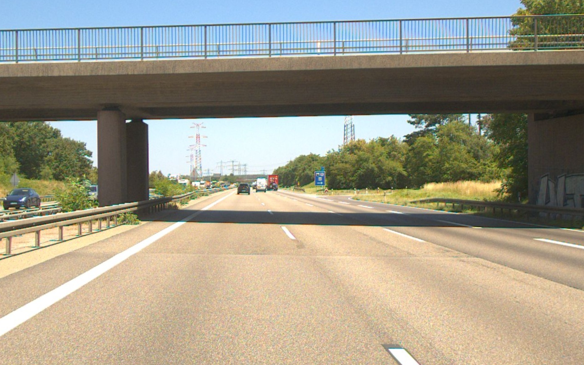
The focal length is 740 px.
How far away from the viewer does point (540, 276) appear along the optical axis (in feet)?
43.5

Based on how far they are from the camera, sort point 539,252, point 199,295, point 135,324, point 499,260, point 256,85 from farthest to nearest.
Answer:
point 256,85, point 539,252, point 499,260, point 199,295, point 135,324

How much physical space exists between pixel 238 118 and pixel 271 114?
241 cm

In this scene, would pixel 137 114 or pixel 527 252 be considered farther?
pixel 137 114

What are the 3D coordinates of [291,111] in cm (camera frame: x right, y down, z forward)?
(-4, -344, 3782)

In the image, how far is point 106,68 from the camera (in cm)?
2863

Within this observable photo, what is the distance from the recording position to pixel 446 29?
28.0 m

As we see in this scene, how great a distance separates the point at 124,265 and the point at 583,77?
2211cm

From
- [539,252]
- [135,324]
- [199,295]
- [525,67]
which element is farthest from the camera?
[525,67]

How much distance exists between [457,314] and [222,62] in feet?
78.7

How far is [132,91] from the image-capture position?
30569 millimetres

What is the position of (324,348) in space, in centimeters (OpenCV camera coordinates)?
(30, 149, 696)

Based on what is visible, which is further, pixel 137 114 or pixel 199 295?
pixel 137 114

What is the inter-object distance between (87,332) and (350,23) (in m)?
22.3

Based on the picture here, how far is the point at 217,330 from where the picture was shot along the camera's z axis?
7778 mm

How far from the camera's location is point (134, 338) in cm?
729

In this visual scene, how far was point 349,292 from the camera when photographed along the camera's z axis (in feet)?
35.1

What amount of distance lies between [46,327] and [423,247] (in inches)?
517

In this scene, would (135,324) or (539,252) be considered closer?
(135,324)

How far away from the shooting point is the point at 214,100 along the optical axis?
30.4 metres

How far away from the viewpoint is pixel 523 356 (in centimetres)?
685

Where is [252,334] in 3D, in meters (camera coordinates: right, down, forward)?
(-0.40, 1.49, 7.63)

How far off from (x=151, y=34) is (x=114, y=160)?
544cm
